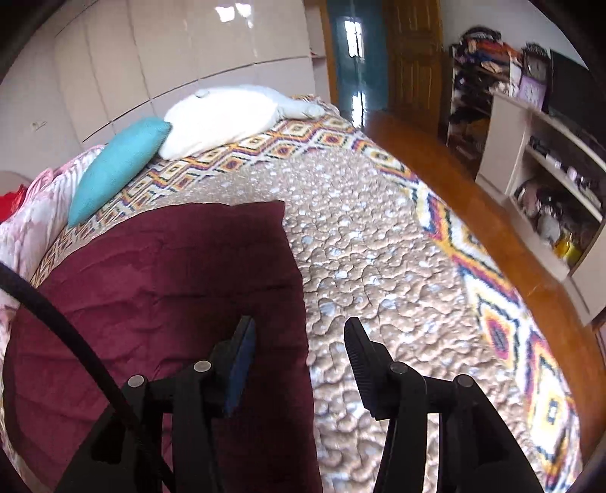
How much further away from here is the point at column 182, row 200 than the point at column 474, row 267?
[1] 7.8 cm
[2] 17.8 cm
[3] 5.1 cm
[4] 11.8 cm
2

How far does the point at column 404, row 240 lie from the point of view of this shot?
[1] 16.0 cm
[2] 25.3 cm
2

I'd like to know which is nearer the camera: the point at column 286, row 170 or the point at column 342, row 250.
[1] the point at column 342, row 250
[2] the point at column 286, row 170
1

